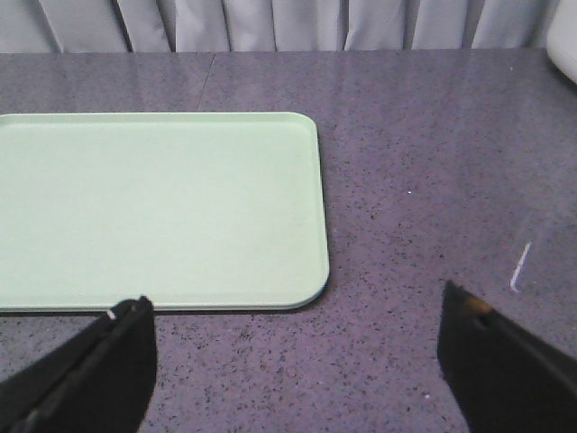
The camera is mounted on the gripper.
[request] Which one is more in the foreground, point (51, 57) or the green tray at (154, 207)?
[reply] the green tray at (154, 207)
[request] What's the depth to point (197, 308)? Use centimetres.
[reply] about 31.5 centimetres
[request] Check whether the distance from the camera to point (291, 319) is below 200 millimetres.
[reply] no
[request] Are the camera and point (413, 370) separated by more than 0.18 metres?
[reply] yes
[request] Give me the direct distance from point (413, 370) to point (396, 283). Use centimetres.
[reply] about 6.9 centimetres
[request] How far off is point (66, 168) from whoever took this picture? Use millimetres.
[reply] about 442 millimetres
